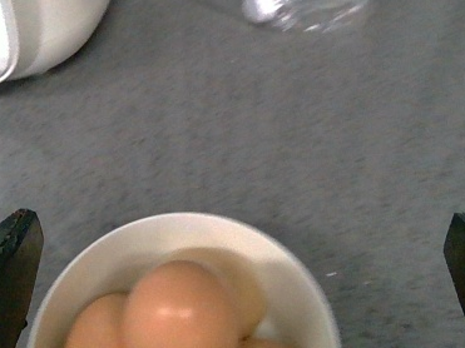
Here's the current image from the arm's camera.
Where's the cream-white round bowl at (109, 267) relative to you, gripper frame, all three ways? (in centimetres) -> left 4.6 centimetres, down 10.3 centimetres and forward 8.4 centimetres
